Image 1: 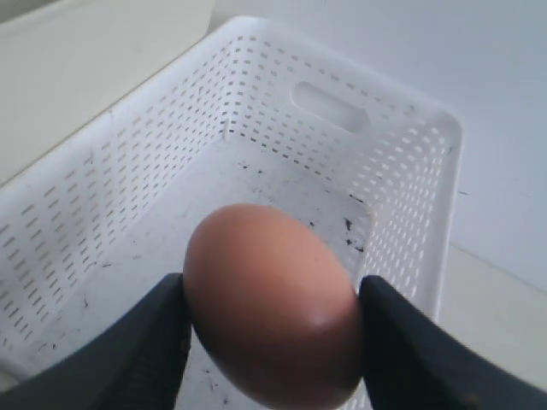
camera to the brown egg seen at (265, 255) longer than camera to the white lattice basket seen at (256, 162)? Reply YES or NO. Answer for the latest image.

NO.

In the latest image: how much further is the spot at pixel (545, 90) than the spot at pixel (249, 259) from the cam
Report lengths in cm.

11.6

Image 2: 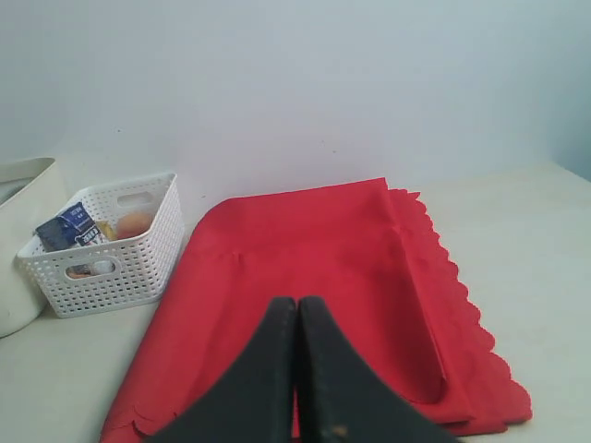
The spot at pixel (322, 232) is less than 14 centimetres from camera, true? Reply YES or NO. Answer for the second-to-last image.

NO.

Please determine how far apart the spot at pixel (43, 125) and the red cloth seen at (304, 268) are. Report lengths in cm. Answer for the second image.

42.7

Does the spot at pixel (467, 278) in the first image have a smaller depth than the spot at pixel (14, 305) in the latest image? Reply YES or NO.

YES.

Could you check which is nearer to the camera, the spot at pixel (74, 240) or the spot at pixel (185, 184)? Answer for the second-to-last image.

spot at pixel (74, 240)

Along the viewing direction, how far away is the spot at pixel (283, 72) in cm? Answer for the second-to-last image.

25.9

